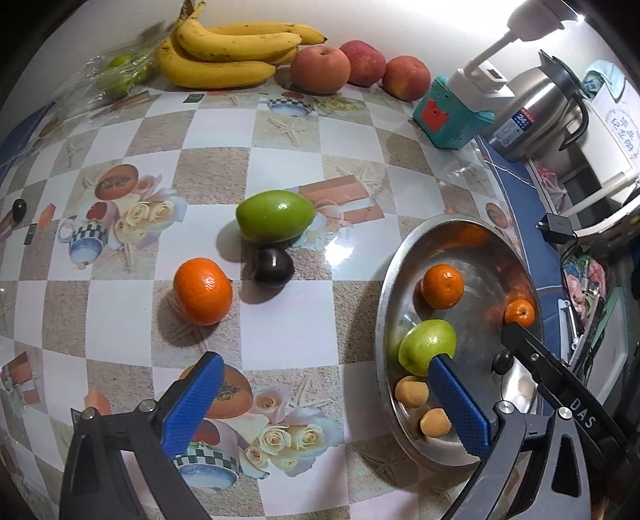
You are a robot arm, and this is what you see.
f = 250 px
- How wide is the green fruit at (274, 215), so I know how far to open the claw?
- 3.5 centimetres
- Give me the range from the camera to the orange at (203, 289).
- 12.3 centimetres
